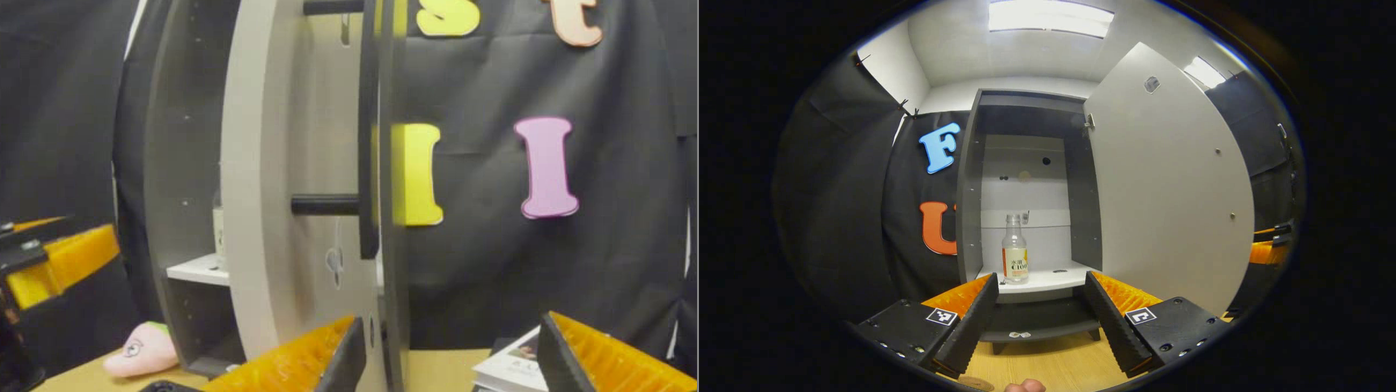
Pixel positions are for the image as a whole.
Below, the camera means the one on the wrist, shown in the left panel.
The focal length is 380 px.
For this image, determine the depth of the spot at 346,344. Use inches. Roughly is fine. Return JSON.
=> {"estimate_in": 5}
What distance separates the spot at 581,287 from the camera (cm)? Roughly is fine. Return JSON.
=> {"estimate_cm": 80}
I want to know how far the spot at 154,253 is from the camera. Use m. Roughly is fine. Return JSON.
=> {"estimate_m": 0.55}
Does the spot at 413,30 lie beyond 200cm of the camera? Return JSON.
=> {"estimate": false}
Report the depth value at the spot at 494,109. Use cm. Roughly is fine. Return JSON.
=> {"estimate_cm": 88}
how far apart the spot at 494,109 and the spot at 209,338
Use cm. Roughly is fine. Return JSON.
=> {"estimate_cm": 89}
